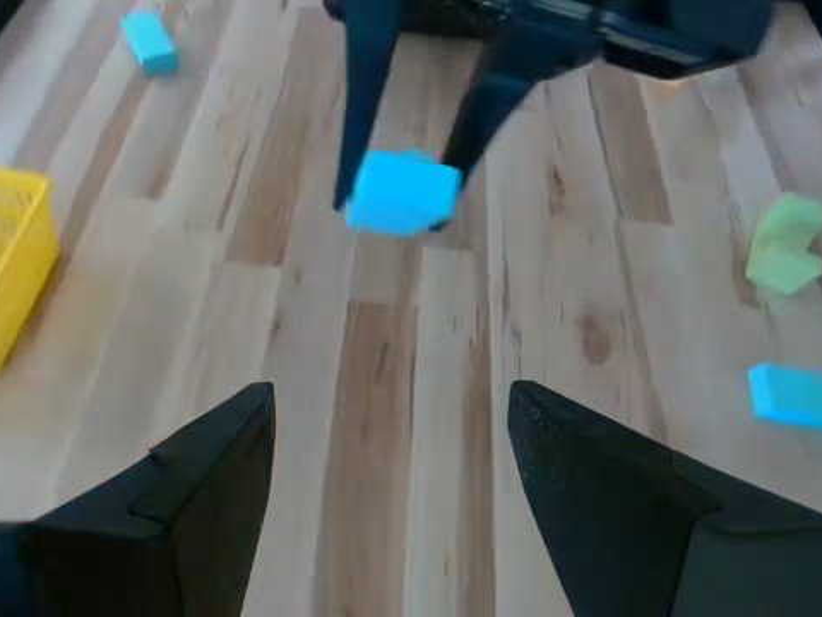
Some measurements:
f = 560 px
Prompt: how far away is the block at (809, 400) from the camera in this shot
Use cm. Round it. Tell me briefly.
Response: Somewhere near 31 centimetres.

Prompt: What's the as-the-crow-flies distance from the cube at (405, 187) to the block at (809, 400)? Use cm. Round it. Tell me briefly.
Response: I get 29 centimetres.

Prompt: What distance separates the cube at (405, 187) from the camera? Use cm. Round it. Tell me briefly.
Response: Roughly 17 centimetres from the viewpoint.

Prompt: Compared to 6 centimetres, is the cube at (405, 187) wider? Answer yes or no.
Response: no

